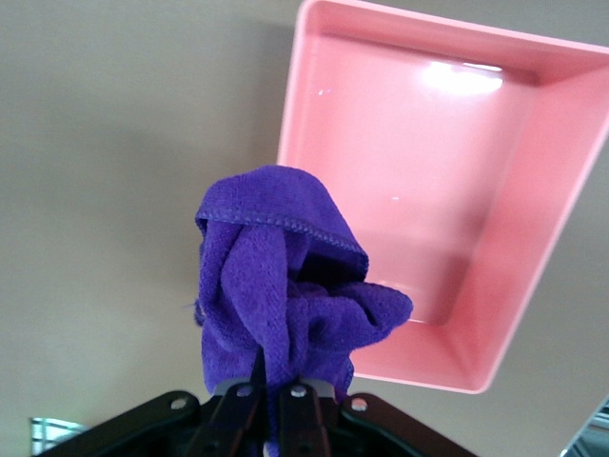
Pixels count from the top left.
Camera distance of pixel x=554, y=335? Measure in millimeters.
467 mm
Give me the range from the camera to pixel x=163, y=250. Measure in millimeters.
438 mm
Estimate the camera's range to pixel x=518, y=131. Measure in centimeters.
37.3 cm
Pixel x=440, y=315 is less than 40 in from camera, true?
yes
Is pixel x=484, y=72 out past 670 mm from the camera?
no
